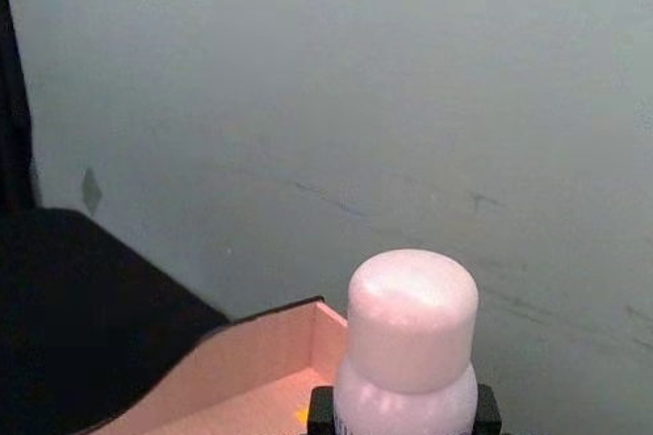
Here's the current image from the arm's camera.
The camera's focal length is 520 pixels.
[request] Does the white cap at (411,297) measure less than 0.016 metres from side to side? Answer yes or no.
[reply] No.
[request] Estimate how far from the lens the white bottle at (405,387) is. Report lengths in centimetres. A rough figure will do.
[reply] That's 13 centimetres.
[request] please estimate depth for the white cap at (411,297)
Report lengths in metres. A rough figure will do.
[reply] Maybe 0.12 metres.
